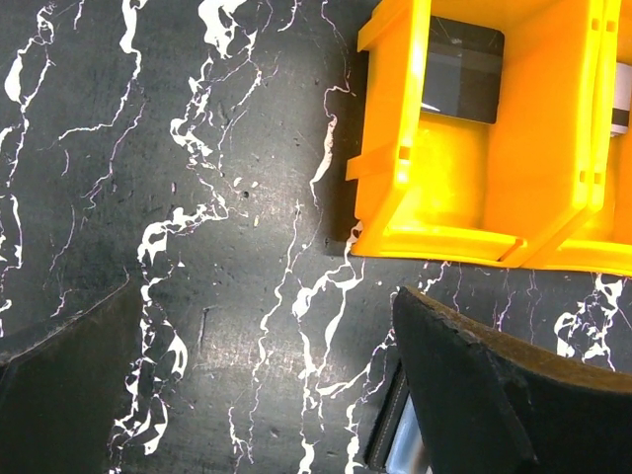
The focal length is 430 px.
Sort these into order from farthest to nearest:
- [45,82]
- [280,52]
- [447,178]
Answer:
[447,178] → [280,52] → [45,82]

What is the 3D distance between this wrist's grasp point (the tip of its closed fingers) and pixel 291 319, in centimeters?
14.6

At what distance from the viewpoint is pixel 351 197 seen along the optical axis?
0.987ft

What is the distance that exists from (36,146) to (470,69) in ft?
0.967

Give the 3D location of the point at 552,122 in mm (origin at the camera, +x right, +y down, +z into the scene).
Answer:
(144, -70, 277)

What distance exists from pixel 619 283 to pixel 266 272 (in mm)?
295

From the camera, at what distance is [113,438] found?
0.255 meters

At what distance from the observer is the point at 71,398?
0.093 metres

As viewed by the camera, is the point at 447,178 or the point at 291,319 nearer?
the point at 291,319

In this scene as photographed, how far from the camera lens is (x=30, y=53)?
239 millimetres

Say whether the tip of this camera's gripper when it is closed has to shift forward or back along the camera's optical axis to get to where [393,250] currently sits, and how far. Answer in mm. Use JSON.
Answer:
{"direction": "forward", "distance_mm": 124}

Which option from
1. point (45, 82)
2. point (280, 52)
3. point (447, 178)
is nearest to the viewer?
point (45, 82)

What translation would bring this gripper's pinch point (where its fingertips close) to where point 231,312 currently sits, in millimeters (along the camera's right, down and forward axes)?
(-38, 31, 129)

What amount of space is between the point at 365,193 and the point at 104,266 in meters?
0.169

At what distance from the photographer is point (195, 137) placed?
26.9 cm

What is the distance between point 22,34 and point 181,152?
4.57 inches

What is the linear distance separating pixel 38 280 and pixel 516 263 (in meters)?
0.308

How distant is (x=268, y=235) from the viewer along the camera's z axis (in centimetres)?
28.4

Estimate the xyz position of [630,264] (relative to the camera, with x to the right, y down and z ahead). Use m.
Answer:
(0.222, 0.019, 0.325)

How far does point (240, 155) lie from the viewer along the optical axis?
27.8cm

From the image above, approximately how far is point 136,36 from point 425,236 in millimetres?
218

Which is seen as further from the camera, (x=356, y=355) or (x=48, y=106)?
(x=356, y=355)

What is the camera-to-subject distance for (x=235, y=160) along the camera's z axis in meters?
0.277

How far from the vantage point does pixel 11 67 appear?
236mm

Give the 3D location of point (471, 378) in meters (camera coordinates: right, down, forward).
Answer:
(0.033, 0.030, 0.095)

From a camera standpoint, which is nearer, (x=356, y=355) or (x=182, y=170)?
(x=182, y=170)

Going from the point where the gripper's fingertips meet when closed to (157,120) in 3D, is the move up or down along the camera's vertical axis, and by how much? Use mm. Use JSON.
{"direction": "up", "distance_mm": 93}
